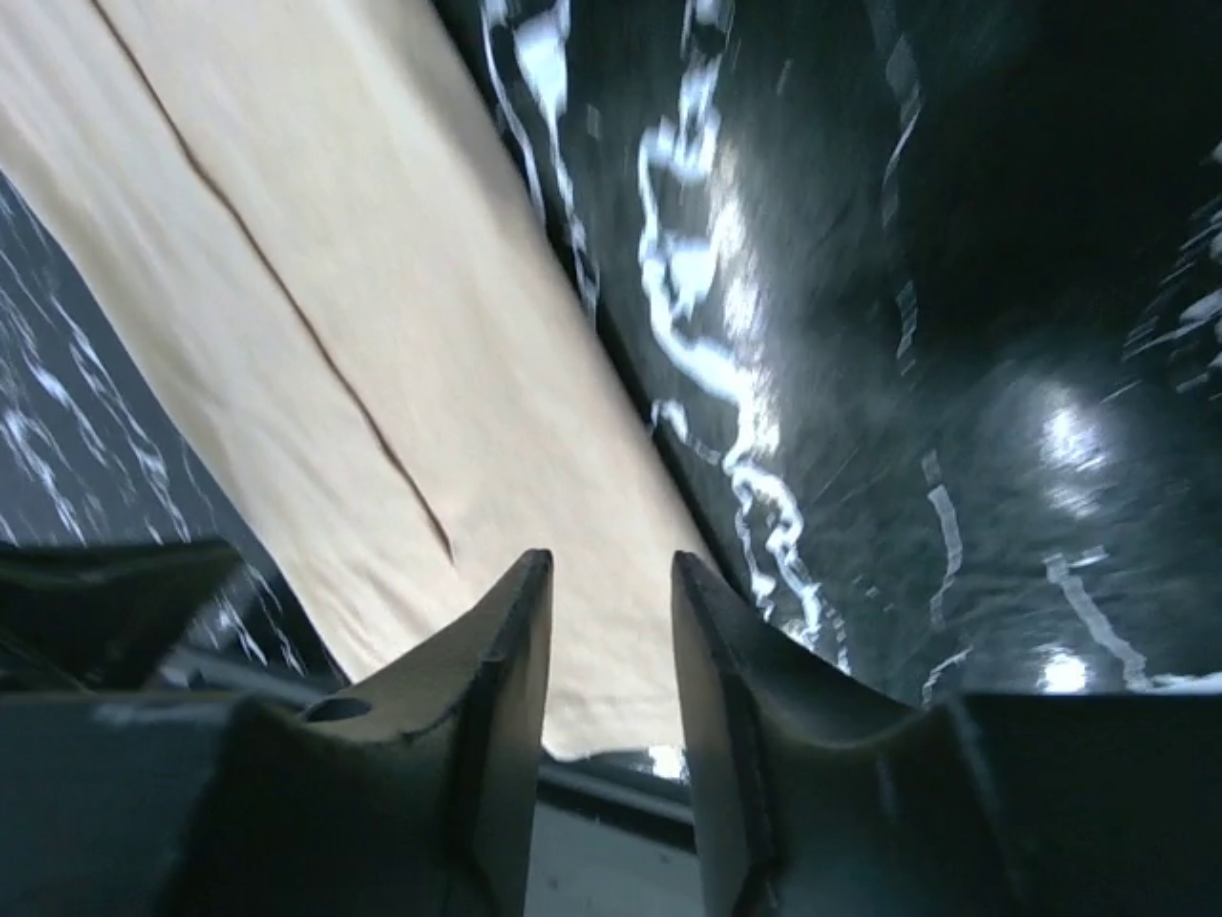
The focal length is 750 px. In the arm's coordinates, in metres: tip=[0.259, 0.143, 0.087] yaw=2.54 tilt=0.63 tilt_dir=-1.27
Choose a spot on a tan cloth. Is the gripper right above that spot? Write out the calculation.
Tan cloth: pixel (277, 186)
Spot straight below the gripper: (746, 426)
Gap right in the image ≈ -0.166 m
Gap up in the image ≈ 0.055 m
Image right, in the arm's axes = (cos(yaw), sin(yaw)) = (cos(2.54), sin(2.54)) = (-0.824, 0.566)
Image up, in the arm's axes = (-sin(yaw), cos(yaw)) = (-0.566, -0.824)
Move = gap right × image right + gap up × image up = -0.166 × (-0.824, 0.566) + 0.055 × (-0.566, -0.824) = (0.106, -0.139) m
Goal = tip + move = (0.259, 0.143) + (0.106, -0.139) = (0.365, 0.004) m
Length of the move = √(0.106² + (-0.139)²) = 0.175 m
Lined up (within 0.02 m)? 0.175 ≥ 0.02, so no
